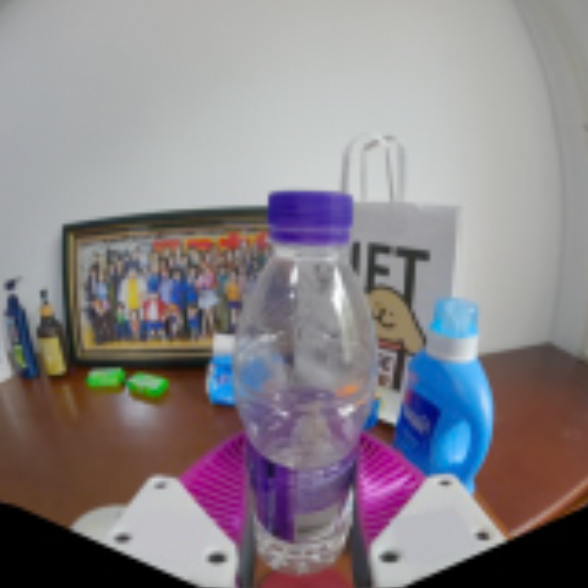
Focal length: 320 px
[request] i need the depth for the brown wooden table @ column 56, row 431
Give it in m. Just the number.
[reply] 0.395
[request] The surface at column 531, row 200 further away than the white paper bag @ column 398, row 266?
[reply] yes
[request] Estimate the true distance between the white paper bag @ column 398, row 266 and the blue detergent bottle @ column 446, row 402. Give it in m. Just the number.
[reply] 0.207
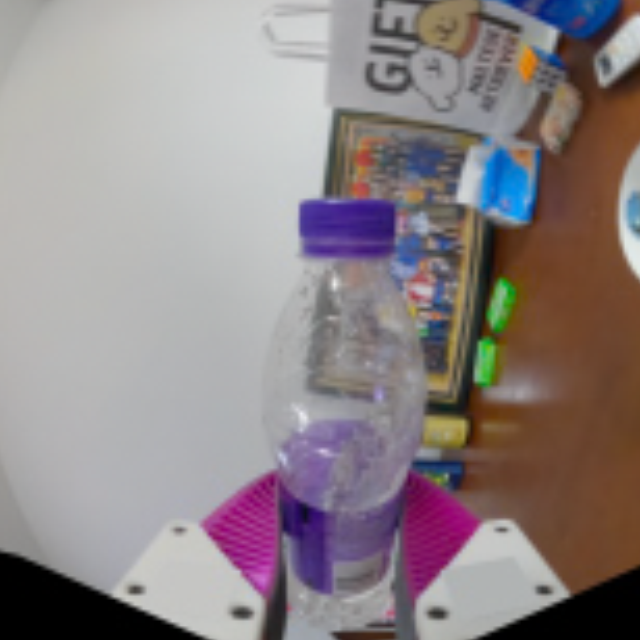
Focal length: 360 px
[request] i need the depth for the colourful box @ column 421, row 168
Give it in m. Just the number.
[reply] 0.657
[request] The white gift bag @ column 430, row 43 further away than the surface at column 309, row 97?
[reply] no
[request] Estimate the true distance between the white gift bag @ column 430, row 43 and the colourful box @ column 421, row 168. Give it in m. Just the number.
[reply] 0.283
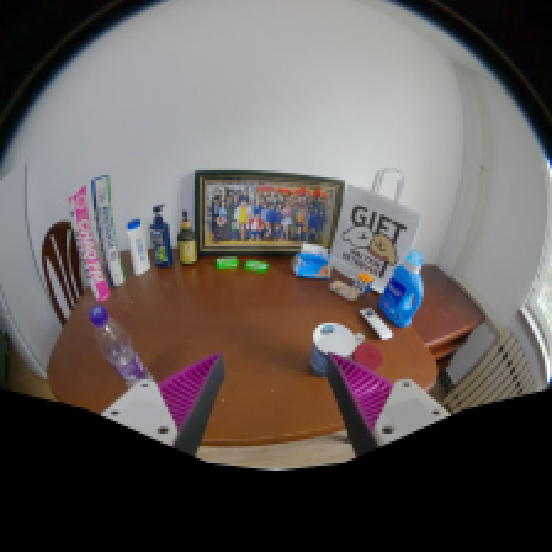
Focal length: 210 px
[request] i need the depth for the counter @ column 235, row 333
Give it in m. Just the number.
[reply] 0.537
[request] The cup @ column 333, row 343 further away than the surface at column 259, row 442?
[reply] yes
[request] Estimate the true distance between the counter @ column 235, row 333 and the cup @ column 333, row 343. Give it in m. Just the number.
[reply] 0.252
